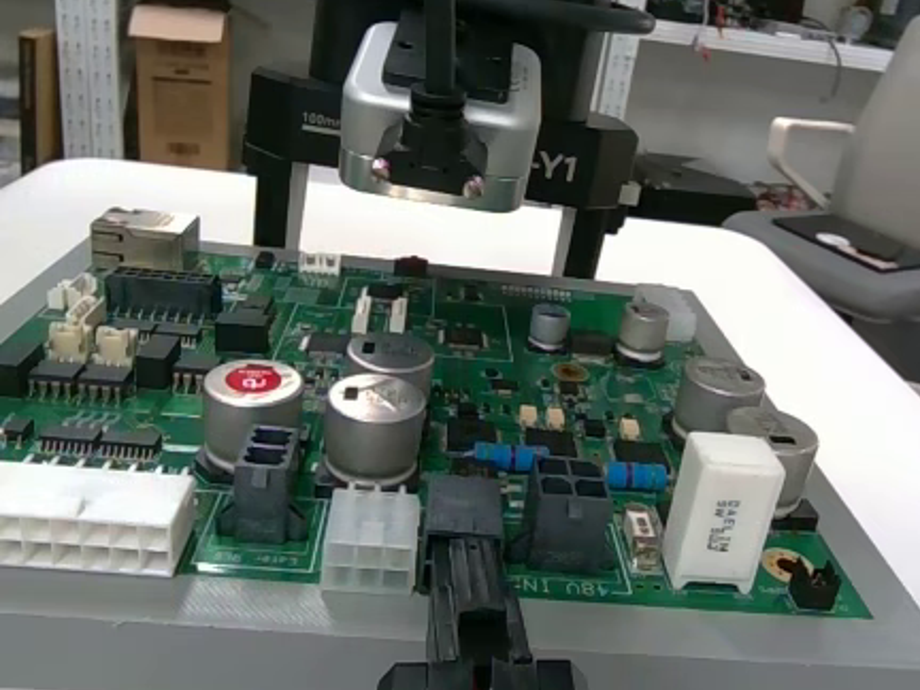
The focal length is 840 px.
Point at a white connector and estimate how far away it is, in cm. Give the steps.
Pixel: (69, 518)
Edge pixels: (92, 572), (99, 470)
Apparent span = √((99 − 92)² + (572 − 470)²) = 102 px
Physical span ≈ 1.6 cm
Depth = focal length × physical span ÷ apparent span = 840 × 1.6 ÷ 102 = 13.2 cm
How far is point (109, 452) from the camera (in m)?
0.155
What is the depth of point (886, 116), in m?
1.929
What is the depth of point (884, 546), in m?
0.421
